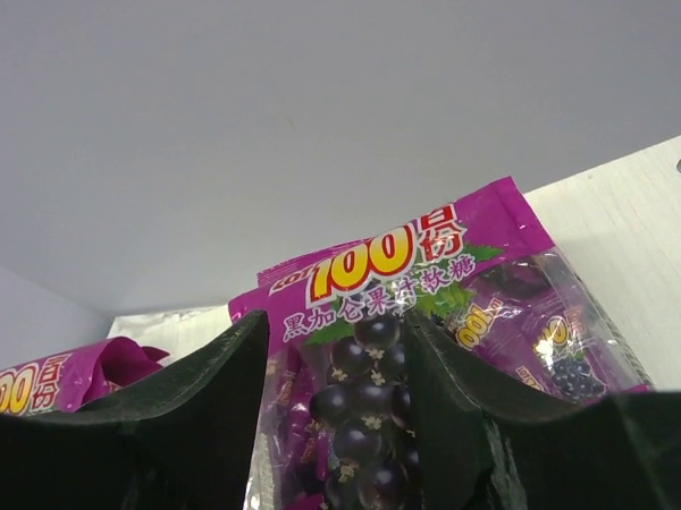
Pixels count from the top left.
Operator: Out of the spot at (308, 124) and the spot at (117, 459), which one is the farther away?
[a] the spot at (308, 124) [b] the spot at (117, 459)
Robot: [a]
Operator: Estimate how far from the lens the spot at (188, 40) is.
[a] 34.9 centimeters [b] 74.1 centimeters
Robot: [a]
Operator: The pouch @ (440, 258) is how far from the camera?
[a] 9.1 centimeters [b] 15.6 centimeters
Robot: [b]
